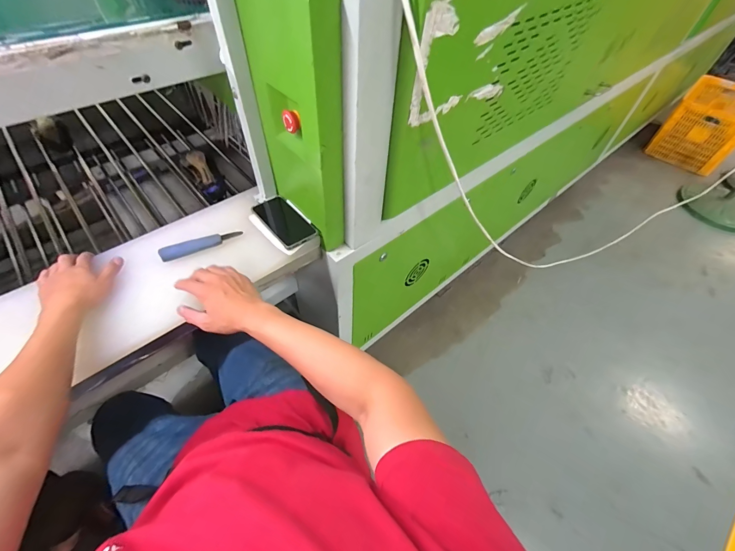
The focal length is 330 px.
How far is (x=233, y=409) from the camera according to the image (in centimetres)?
57.1

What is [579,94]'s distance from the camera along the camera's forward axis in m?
0.952

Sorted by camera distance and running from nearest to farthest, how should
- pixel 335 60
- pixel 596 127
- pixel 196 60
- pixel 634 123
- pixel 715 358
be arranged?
pixel 335 60 → pixel 196 60 → pixel 715 358 → pixel 596 127 → pixel 634 123

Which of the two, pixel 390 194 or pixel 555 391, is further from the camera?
pixel 555 391

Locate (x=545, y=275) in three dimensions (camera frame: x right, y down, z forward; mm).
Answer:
(823, 1, 1516)

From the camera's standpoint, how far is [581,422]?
1.240 m

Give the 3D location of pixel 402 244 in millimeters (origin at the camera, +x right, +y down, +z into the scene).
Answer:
(114, -101, 1062)

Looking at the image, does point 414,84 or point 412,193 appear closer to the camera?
point 414,84

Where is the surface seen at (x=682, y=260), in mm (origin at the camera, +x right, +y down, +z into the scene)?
(1524, -70, 1587)

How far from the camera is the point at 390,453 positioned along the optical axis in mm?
312

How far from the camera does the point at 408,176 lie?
63.7cm

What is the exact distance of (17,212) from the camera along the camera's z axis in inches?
45.08

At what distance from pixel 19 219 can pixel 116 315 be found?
3.438 feet

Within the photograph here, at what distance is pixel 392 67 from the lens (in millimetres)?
474

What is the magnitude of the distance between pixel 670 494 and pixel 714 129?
2.019m

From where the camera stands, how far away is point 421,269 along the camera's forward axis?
3.519ft

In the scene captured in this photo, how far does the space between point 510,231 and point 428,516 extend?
1477 mm

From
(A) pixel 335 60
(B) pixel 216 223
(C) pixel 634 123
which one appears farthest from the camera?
(C) pixel 634 123

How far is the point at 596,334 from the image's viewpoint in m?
1.394

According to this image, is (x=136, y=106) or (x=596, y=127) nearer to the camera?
(x=136, y=106)

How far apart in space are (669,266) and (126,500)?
6.990 ft

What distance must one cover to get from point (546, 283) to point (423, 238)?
2.586 feet

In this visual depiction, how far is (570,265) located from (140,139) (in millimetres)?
1852
